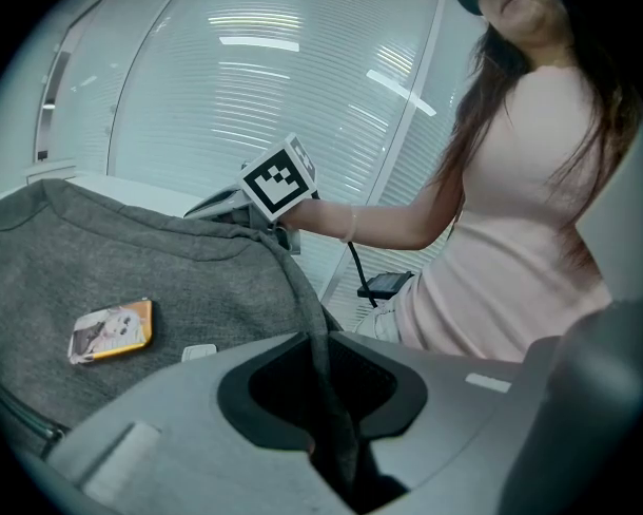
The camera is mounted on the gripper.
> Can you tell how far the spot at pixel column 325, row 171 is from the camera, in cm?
45.6 cm
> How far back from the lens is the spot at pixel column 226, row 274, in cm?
13.2 cm
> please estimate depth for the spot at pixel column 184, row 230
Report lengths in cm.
15.2 cm
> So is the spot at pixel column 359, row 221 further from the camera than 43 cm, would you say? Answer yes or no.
no
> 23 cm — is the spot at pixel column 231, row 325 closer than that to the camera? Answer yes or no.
yes
